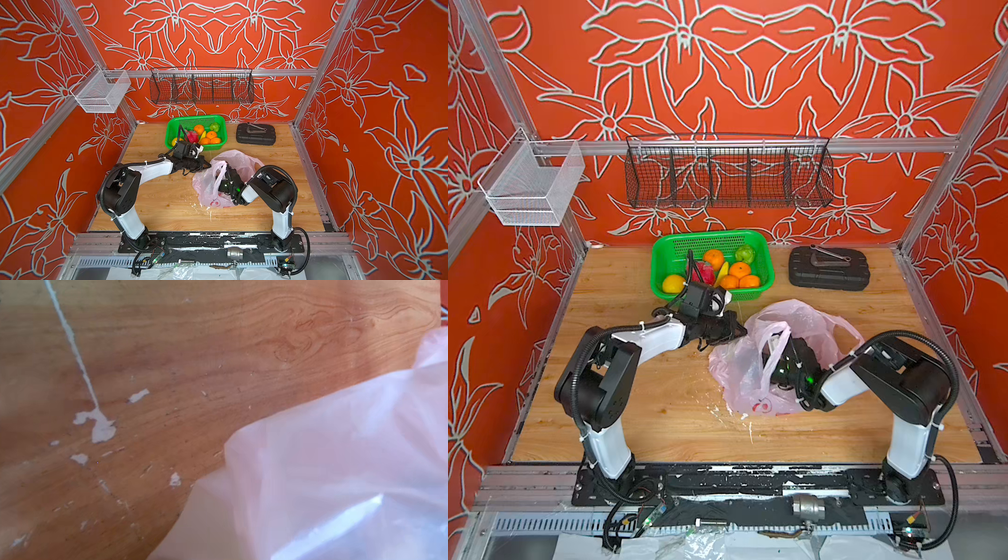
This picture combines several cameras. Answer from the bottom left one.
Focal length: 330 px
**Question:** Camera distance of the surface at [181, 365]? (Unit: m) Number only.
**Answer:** 0.17

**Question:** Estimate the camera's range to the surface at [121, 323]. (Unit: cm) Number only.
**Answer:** 15

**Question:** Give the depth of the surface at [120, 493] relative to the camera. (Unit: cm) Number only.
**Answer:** 15

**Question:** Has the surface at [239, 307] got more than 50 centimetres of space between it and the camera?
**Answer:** No.

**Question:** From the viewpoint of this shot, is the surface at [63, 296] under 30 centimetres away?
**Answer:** Yes.

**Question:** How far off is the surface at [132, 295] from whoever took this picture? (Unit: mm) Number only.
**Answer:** 152

